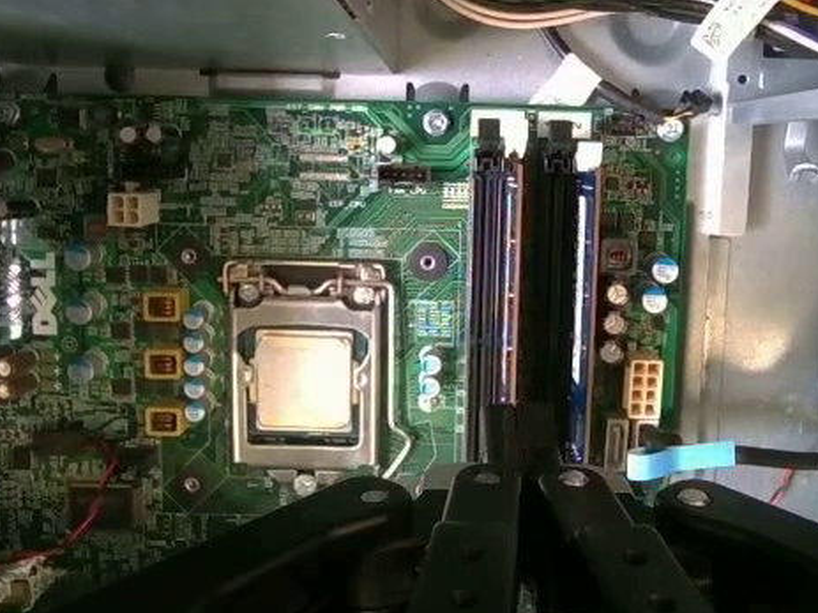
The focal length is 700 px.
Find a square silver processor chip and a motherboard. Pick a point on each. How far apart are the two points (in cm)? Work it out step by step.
Square silver processor chip: pixel (301, 393), depth ≈ 21.7 cm
Motherboard: pixel (209, 310), depth ≈ 21.9 cm
Offset in the image plane ≈ 3.9 cm
Depth offset = 21.9 − 21.7 = 0.2 cm
Total distance = √(offset in the image plane² + depth offset²) = √(3.9² + 0.2²) = 3.9 cm
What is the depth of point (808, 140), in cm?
23.4
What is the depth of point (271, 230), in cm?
21.8
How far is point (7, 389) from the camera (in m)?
0.22
